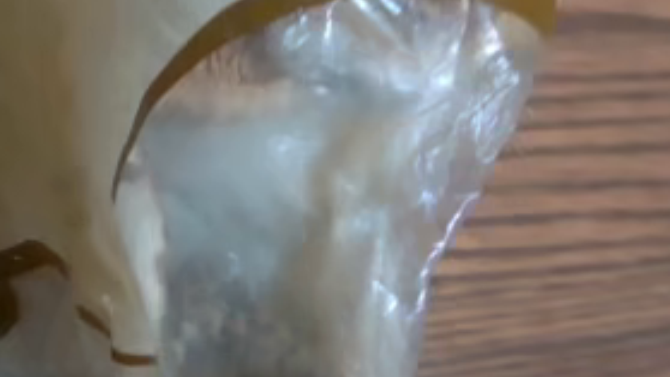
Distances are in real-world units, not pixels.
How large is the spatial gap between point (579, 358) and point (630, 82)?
54mm

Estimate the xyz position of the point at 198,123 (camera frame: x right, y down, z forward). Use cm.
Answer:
(-1.9, -0.9, 10.8)

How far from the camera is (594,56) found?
148mm

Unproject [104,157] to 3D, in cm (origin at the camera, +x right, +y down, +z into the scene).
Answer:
(-3.2, -0.4, 10.4)

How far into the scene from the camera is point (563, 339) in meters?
0.16

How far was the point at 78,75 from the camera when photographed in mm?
102

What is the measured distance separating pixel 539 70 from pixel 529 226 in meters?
0.03

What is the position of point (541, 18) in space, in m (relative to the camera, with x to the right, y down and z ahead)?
(0.034, -0.029, 0.137)

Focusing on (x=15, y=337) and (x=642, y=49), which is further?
(x=642, y=49)

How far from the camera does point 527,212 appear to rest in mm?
148

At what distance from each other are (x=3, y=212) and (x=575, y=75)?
10.1 centimetres

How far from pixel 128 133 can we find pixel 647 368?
0.387 feet

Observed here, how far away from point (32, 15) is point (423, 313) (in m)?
0.08

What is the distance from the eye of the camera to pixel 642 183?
6.19 inches

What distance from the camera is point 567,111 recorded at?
0.484ft

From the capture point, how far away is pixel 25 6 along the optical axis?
99mm

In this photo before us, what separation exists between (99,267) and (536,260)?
0.273 feet

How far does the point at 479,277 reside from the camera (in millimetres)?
147

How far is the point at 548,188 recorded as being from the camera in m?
0.15
